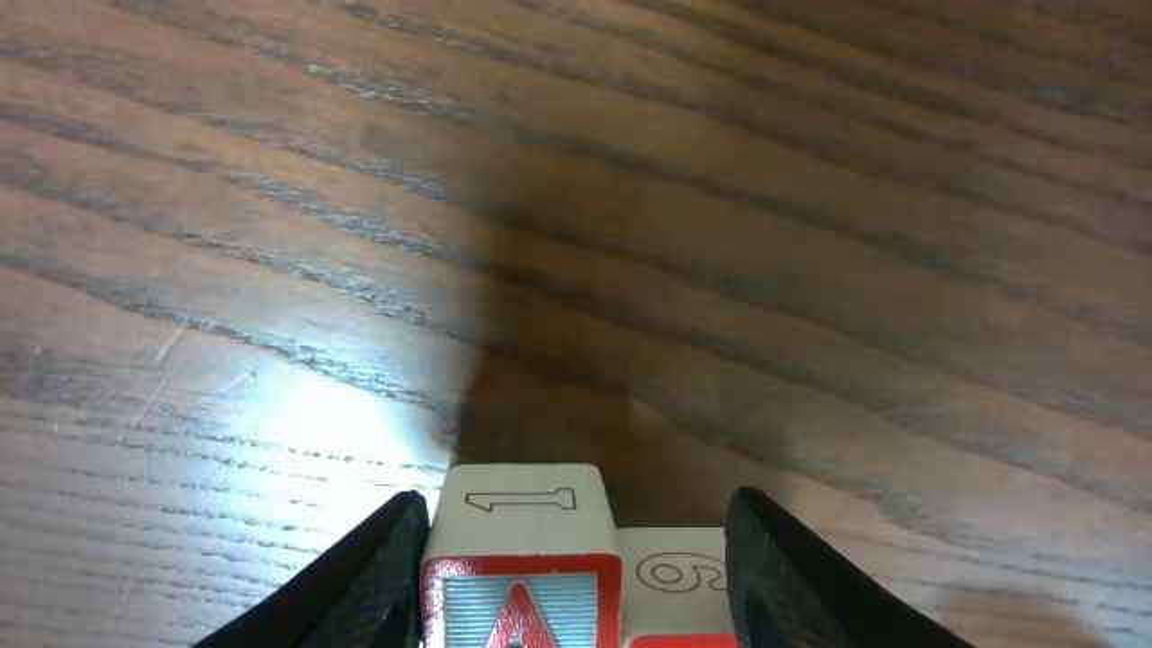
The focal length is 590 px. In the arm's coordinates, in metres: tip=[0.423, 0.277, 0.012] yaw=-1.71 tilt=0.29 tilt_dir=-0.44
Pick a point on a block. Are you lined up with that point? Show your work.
Block: pixel (522, 557)
Where the gripper would land: (569, 535)
Gap right in the picture ≈ -0.007 m
Gap up in the picture ≈ 0.000 m
Picture right, in the arm's axes = (cos(yaw), sin(yaw)) = (cos(-1.71), sin(-1.71)) = (-0.139, -0.990)
Picture up, in the arm's axes = (-sin(yaw), cos(yaw)) = (0.990, -0.139)
Move = gap right × picture right + gap up × picture up = -0.007 × (-0.139, -0.990) + 0.000 × (0.990, -0.139) = (0.001, 0.007) m
Target = tip + move = (0.423, 0.277) + (0.001, 0.007) = (0.424, 0.284) m
Length of the move = √(0.001² + 0.007²) = 0.007 m
Lined up (within 0.02 m)? 0.007 < 0.02, so yes
